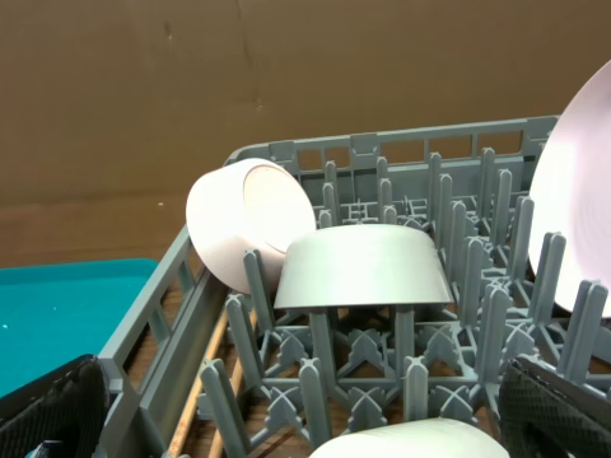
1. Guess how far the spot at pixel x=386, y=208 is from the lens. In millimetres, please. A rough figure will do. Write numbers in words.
Four hundred sixteen millimetres
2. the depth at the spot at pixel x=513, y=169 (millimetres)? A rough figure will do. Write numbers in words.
Four hundred fifty-five millimetres
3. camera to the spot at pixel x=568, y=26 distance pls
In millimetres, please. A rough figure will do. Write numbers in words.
Four hundred ninety-four millimetres
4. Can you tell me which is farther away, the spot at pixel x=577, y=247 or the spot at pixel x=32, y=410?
The spot at pixel x=577, y=247
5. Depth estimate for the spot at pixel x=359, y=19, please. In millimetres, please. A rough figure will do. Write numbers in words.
Five hundred ten millimetres
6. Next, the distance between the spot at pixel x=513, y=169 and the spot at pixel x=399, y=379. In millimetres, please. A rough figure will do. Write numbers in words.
Two hundred ninety-five millimetres
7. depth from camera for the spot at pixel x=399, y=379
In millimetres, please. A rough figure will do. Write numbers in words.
Two hundred seventy-seven millimetres
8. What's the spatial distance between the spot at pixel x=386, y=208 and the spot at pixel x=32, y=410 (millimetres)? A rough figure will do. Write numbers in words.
Three hundred seventy-two millimetres
